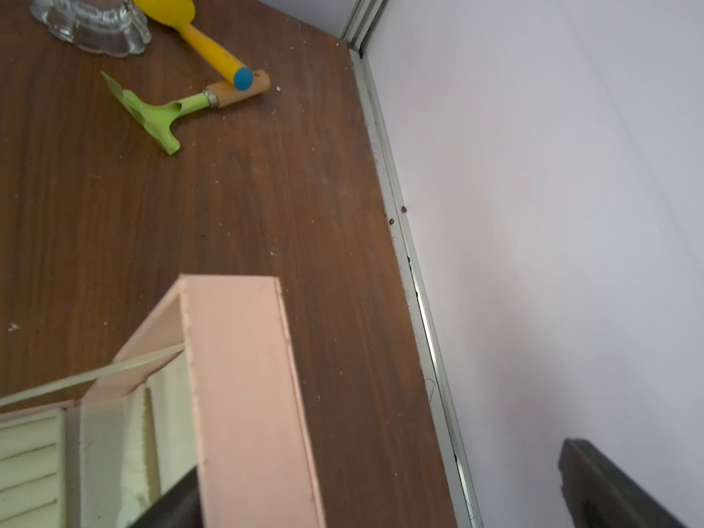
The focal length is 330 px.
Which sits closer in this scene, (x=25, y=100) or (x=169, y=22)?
(x=25, y=100)

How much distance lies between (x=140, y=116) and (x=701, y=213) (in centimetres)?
49.7

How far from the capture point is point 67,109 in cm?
33.9

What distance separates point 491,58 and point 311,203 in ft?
0.894

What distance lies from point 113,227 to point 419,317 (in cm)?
34.8

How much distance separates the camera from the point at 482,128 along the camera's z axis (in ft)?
1.219

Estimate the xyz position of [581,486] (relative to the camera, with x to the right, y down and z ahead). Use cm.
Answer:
(5.9, 5.3, 7.7)

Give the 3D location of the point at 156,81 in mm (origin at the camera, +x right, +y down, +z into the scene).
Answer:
(-217, -192, 393)

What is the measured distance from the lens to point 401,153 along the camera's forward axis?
509mm

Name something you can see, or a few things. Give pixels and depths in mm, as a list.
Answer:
- yellow shovel (212, 48): 411 mm
- green rake (155, 115): 363 mm

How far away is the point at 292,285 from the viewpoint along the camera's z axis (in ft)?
1.273

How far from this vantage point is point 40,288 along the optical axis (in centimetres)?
28.0

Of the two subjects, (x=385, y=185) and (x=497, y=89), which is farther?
(x=385, y=185)

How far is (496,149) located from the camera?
354mm

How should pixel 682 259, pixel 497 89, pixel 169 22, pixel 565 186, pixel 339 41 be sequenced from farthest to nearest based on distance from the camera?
1. pixel 339 41
2. pixel 169 22
3. pixel 497 89
4. pixel 565 186
5. pixel 682 259

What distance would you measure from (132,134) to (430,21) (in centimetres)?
40.0

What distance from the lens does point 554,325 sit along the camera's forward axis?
295 mm

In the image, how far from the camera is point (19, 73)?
331 mm
